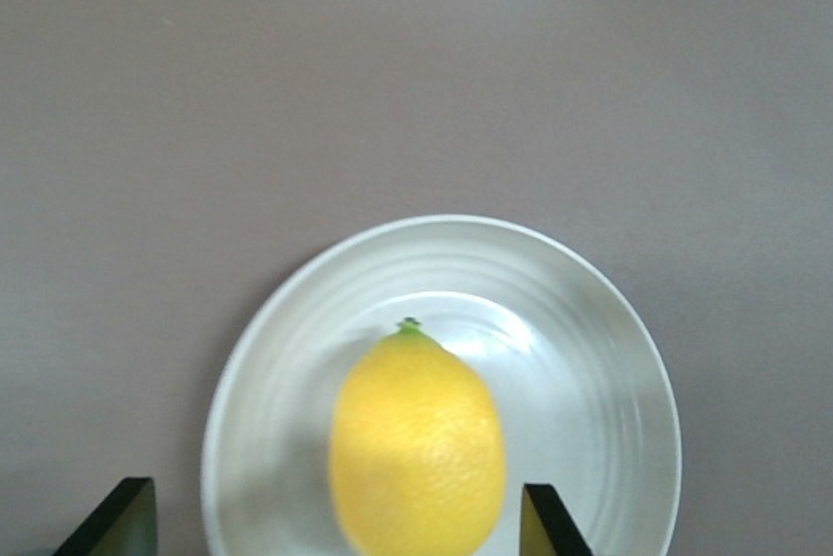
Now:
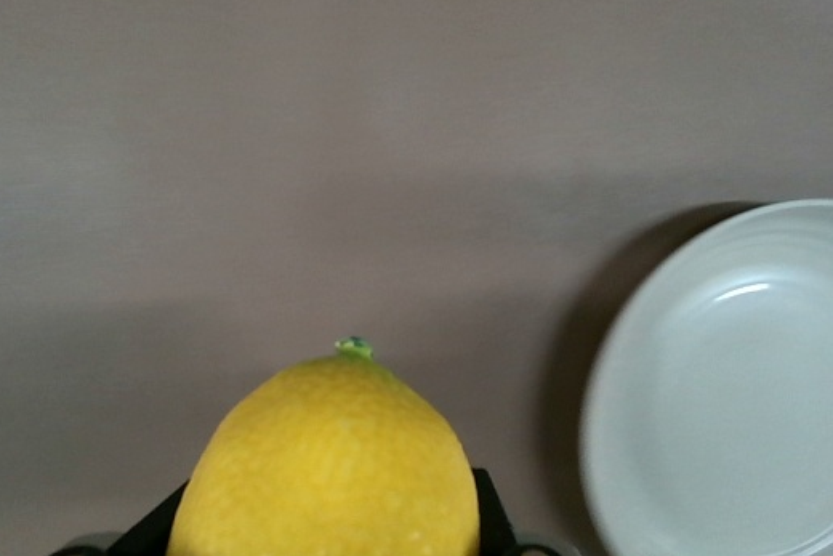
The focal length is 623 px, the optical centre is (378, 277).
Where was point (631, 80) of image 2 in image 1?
[262, 115]
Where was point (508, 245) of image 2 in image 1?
[144, 299]
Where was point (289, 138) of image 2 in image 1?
out of view
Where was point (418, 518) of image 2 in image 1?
moved
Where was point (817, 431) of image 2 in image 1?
[534, 463]
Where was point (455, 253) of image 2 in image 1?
[81, 315]
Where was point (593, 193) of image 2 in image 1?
[236, 232]
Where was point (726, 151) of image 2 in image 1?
[379, 175]
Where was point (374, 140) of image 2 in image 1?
out of view
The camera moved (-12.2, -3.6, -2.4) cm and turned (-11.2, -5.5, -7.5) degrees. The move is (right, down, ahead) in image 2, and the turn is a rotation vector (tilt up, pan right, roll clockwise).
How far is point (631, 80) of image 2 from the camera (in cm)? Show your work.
In image 1: (262, 115)
Lens distortion: small
Corrected for the turn = (262, 115) rotated by (11.2, 5.5, 7.5) degrees = (348, -32)
Disparity in x = 348 − 631 = -283 px
Pixels from centre = 348 − 378 = -30 px
Depth = (focal length × move right − pixels from centre × move ahead) ÷ disparity = (623 × (-12.2) − (-30) × (-2.4)) ÷ (-283) = (-7600.6 − 72) ÷ (-283) = -7672.6 ÷ (-283) = 27.1 cm
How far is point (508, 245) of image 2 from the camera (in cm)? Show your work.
In image 1: (144, 299)
Lens distortion: small
Corrected for the turn = (144, 299) rotated by (11.2, 5.5, 7.5) degrees = (214, 151)
Disparity in x = 214 − 508 = -294 px
Pixels from centre = 214 − 378 = -164 px
Depth = (focal length × move right − pixels from centre × move ahead) ÷ disparity = (623 × (-12.2) − (-164) × (-2.4)) ÷ (-294) = (-7600.6 − 393.6) ÷ (-294) = -7994.2 ÷ (-294) = 27.2 cm
